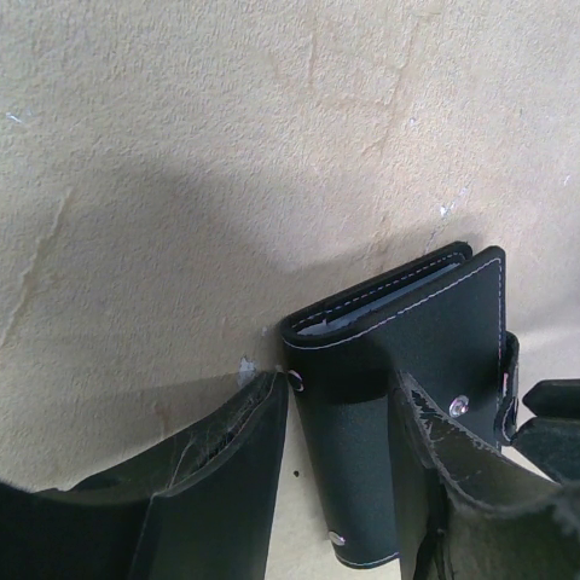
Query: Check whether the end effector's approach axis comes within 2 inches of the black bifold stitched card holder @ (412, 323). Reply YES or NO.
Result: YES
